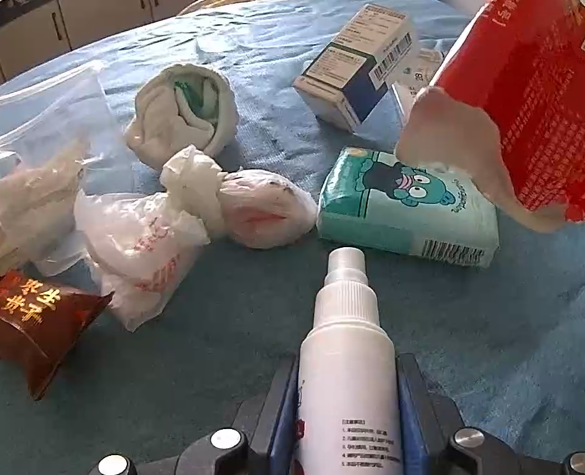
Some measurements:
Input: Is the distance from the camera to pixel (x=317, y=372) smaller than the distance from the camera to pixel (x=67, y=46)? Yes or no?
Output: Yes
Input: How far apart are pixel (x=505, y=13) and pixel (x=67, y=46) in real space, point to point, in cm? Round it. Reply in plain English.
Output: They're about 170 cm apart.
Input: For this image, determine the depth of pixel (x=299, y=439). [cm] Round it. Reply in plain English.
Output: Roughly 9 cm from the viewpoint.
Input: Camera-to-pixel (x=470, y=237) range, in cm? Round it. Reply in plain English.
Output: It's about 14 cm away.
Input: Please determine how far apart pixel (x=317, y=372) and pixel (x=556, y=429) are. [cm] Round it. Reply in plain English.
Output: Looks like 9 cm.
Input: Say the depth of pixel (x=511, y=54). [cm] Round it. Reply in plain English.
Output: About 8 cm from the camera.
